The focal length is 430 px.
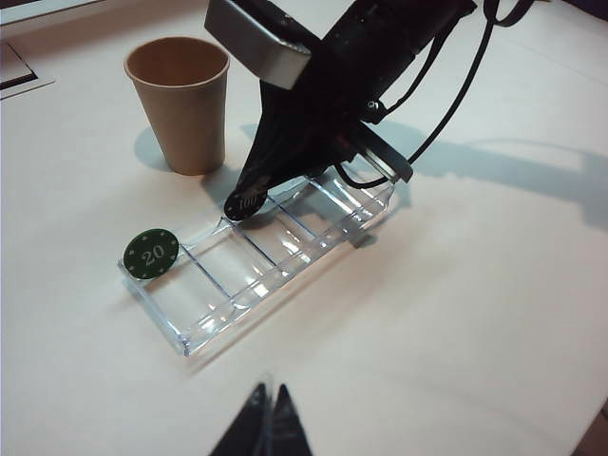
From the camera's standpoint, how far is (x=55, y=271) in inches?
12.06

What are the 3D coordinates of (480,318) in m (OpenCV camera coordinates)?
(0.117, 0.062, 0.302)

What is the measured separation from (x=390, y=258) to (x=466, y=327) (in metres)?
0.072

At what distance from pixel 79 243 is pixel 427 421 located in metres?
0.271

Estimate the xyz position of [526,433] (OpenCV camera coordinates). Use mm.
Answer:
(126, 120, 254)

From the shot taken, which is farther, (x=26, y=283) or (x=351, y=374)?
(x=26, y=283)

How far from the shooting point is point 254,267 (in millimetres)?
316

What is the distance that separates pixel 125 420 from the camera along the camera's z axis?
245 mm

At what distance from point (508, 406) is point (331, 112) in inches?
8.32

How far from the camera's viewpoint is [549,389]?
0.892ft

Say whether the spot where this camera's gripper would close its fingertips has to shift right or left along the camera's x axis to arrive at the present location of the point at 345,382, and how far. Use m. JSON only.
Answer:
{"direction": "right", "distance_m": 0.030}

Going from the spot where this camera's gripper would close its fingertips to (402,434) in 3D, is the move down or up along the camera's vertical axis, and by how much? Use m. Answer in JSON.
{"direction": "down", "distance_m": 0.080}

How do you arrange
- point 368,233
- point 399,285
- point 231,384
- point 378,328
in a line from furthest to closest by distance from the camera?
point 368,233
point 399,285
point 378,328
point 231,384

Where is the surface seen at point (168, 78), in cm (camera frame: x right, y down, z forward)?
(-12.0, -12.6, 36.1)

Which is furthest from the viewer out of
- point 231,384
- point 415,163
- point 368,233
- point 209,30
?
point 415,163

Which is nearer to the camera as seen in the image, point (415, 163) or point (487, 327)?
point (487, 327)

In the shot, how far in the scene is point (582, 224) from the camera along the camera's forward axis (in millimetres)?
367

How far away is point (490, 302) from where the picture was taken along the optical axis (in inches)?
12.25

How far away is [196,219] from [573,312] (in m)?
0.289

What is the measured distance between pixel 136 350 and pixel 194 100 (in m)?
0.176

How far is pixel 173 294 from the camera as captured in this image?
11.69 inches

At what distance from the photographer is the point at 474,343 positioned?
0.289 metres

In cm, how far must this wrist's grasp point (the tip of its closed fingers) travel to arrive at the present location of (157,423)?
18.4

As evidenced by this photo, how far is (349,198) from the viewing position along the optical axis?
370 mm

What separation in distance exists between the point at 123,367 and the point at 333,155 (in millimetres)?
196

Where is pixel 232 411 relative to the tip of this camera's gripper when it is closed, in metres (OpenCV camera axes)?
(-0.037, 0.068, 0.156)
